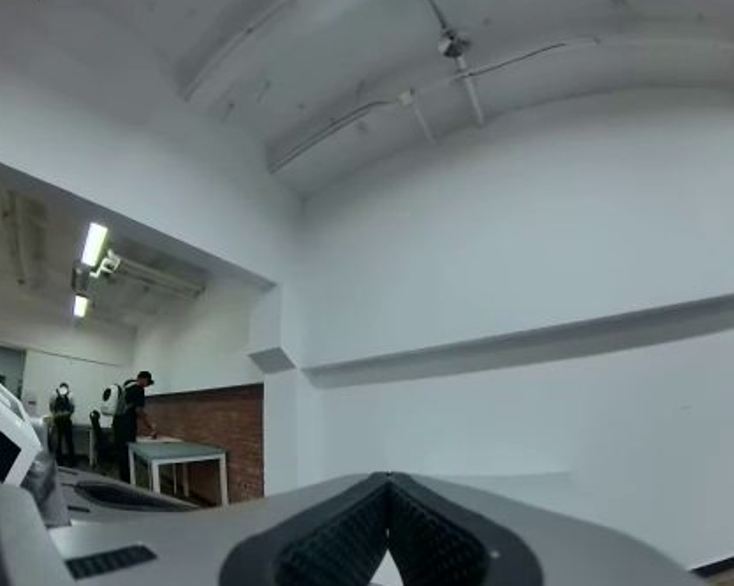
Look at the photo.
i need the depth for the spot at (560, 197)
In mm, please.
1330 mm
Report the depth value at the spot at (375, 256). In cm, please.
188.5 cm
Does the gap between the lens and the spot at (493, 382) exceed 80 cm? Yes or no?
yes
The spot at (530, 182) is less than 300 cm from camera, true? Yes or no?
yes
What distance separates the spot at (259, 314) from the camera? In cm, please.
211.5 cm
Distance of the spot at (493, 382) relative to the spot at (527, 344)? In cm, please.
28.4 cm
